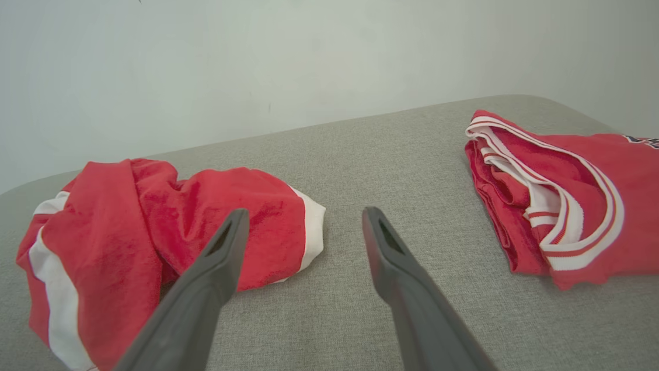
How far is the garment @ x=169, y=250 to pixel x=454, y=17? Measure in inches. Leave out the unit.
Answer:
23.8
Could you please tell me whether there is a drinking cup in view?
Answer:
No, there isn't.
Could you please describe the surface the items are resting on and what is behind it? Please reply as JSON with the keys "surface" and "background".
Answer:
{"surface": "flat grey surface", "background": "plain pale wall"}
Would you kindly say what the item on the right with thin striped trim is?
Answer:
A folded red garment or cloth
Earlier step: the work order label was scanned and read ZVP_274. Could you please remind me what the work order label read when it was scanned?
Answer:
ZVP_274
